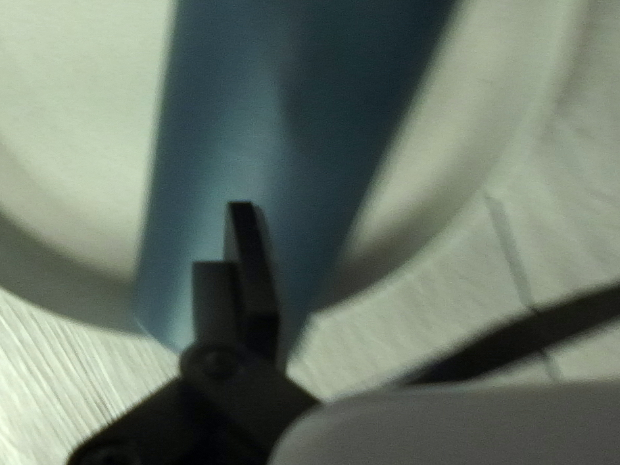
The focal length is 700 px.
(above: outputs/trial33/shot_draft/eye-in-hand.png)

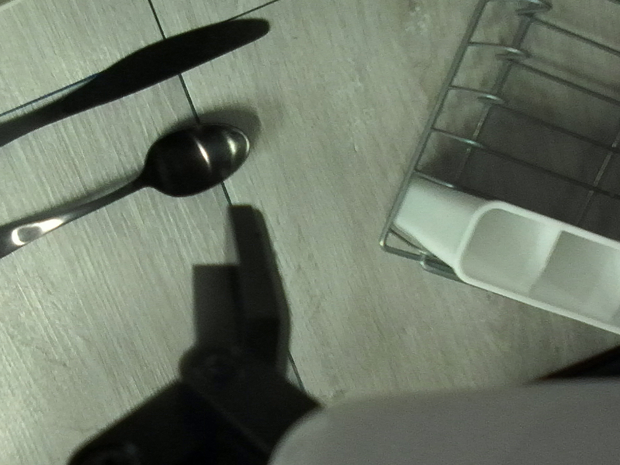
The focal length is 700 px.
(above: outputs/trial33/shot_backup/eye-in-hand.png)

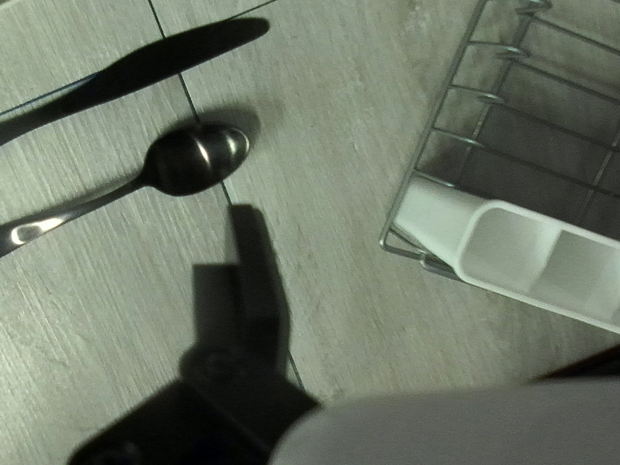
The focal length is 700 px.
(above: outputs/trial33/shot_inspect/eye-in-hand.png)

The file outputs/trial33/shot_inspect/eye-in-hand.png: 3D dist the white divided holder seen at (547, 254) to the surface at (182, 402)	0.313 m
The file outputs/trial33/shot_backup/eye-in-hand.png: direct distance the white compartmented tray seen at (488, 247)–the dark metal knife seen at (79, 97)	0.238 m
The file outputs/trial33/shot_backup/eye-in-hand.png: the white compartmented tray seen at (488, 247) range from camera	0.382 m
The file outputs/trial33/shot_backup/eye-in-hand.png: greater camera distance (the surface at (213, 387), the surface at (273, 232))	the surface at (273, 232)
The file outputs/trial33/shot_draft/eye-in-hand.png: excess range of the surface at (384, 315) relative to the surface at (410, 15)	0.130 m
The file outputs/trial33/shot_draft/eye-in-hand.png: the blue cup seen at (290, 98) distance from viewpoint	0.173 m
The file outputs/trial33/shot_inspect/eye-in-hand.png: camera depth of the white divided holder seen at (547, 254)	0.387 m
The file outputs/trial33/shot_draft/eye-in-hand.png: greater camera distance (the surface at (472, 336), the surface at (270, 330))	the surface at (472, 336)
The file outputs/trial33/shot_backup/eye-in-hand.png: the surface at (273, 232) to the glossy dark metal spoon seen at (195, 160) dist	0.075 m
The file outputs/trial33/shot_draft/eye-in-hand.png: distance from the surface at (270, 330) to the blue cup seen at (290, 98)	0.076 m
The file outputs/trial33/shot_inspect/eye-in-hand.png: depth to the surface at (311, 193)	0.452 m
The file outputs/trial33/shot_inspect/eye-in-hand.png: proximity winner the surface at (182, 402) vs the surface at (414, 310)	the surface at (182, 402)
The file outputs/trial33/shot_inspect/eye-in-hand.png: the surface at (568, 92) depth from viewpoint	0.477 m
